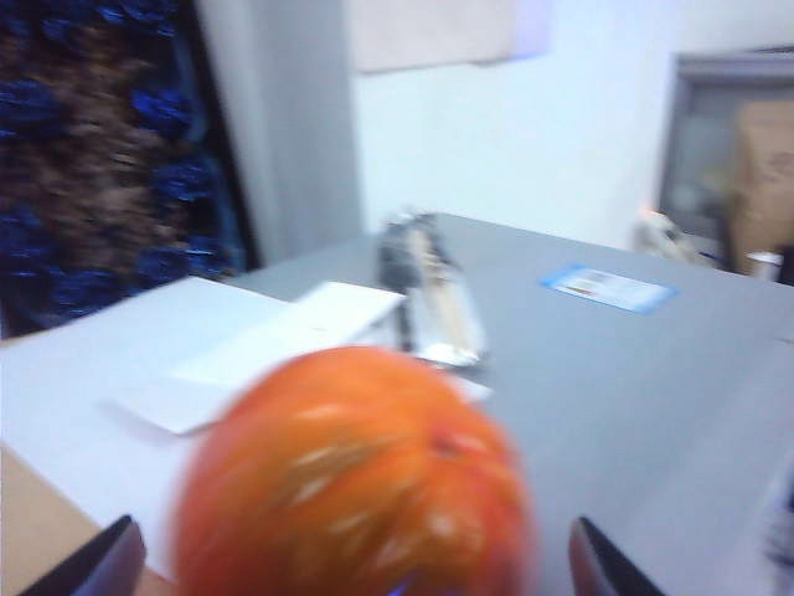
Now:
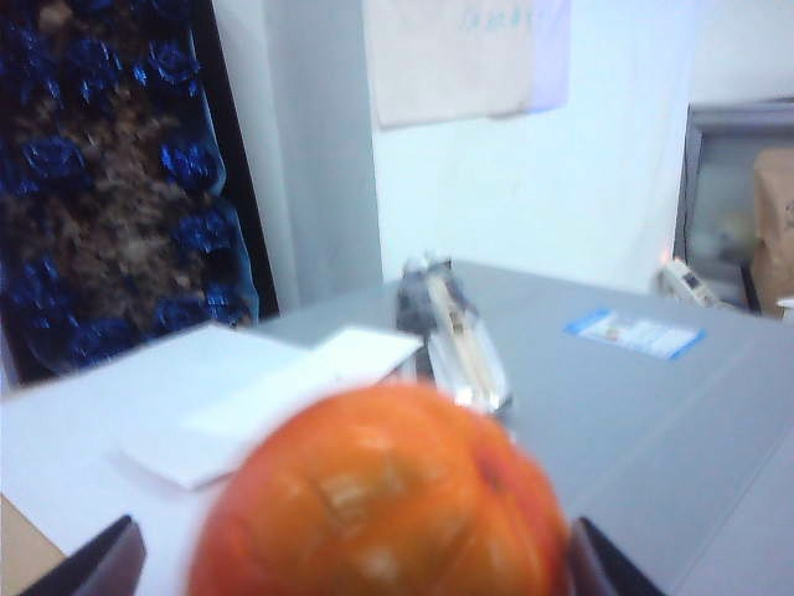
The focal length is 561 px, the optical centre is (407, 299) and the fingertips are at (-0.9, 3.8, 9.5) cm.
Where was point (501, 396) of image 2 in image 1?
[480, 348]
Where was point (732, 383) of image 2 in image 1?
[699, 337]
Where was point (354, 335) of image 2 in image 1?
[336, 289]
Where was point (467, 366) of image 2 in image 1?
[447, 320]
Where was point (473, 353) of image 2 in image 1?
[453, 306]
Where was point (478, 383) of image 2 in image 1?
[458, 335]
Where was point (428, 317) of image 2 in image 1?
[410, 271]
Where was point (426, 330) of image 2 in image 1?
[408, 283]
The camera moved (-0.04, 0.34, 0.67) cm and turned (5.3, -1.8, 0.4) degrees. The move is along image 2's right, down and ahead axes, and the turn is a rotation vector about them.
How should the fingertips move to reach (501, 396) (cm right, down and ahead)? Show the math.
In image 1: (480, 348)
Lens distortion: small
With the camera's turn undone = (480, 348) rotated by (-5.3, 1.8, -0.4) degrees = (500, 401)
Disparity in y = 401 - 396 = 5 px, too small to triangulate
Depth ≈ 24.7 cm
Right of the camera = (x - centre x) × depth / focal length = (501 - 407) × 24.7 / 561 = 4.1 cm
Down from the camera = (y - centre y) × depth / focal length = (396 - 299) × 24.7 / 561 = 4.3 cm
Offset = (right, down, depth) - fingertips = (4.1, 4.3, 24.7) - (-0.9, 3.8, 9.5) = (5.0, 0.5, 15.2) cm
Between the fingers? no
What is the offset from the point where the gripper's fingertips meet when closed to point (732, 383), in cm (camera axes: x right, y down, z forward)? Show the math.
In image 1: (699, 337)
Lens distortion: small
With the camera's turn undone = (699, 337) rotated by (-5.3, 1.8, -0.4) degrees = (725, 389)
Disparity in x = 725 - 732 = -7 px, too small to triangulate
Depth ≈ 26.6 cm
Right of the camera = (x - centre x) × depth / focal length = (732 - 407) × 26.6 / 561 = 15.4 cm
Down from the camera = (y - centre y) × depth / focal length = (383 - 299) × 26.6 / 561 = 4.0 cm
Offset = (right, down, depth) - fingertips = (15.4, 4.0, 26.6) - (-0.9, 3.8, 9.5) = (16.3, 0.2, 17.1) cm
Between the fingers? no
